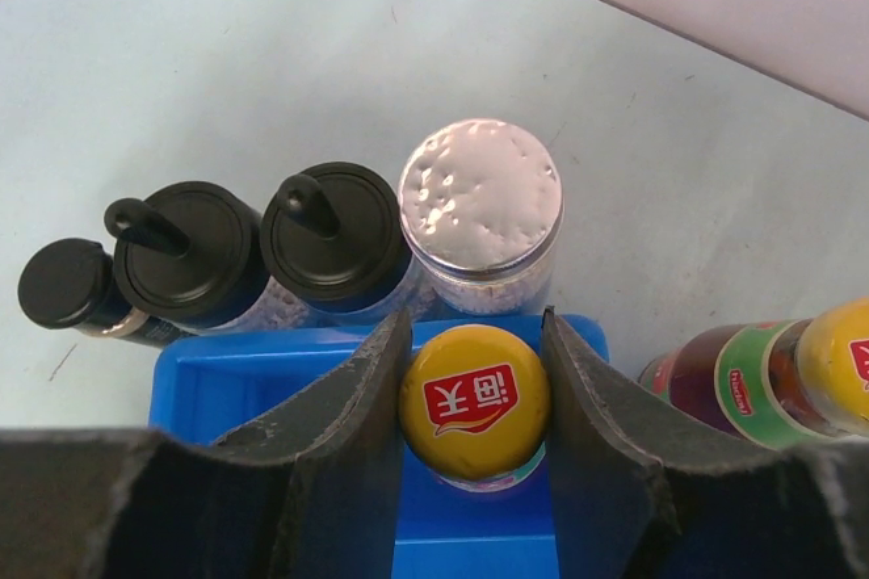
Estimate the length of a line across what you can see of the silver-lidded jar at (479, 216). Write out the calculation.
True size ≈ 5.4 cm
Opposite edges: (402, 216), (561, 216)
Size in the image = 561 - 402 = 159 px
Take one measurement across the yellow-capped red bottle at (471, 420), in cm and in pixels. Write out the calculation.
True size ≈ 3.4 cm
Opposite edges: (461, 488), (486, 326)
Size in the image = √((486 - 461)² + (488 - 326)²) = 164 px
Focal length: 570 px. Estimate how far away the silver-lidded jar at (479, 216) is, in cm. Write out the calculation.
Depth = focal length · true size / size in the image = 570 · 5.4 / 159 = 19.4 cm
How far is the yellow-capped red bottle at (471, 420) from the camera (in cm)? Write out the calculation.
Depth = focal length · true size / size in the image = 570 · 3.4 / 164 = 11.8 cm
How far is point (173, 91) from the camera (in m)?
0.39
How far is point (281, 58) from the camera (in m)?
0.40
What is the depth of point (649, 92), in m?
0.36
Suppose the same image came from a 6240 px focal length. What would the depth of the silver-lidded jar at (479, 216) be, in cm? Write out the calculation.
Depth = focal length · true size / size in the image = 6240 · 5.4 / 159 = 211.9 cm
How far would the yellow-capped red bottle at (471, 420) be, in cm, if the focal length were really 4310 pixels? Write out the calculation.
Depth = focal length · true size / size in the image = 4310 · 3.4 / 164 = 89.4 cm
